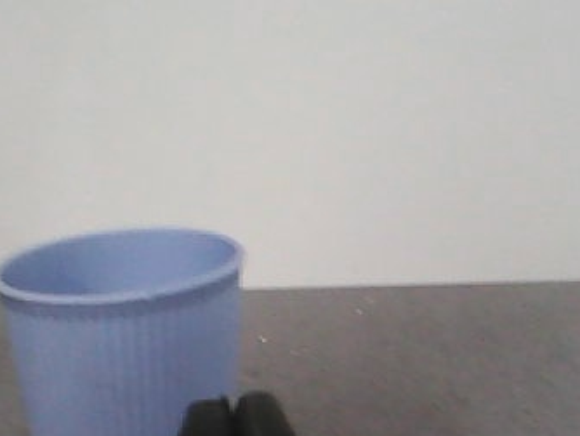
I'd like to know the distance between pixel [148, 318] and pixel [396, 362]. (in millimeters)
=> About 237 mm.
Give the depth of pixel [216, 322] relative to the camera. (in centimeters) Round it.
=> That's 26 cm.
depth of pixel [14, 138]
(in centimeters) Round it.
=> It's 57 cm away.
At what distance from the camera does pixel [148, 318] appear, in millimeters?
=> 249 mm.
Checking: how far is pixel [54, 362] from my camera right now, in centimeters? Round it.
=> 25 cm or so.
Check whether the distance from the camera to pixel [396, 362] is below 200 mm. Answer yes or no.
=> no
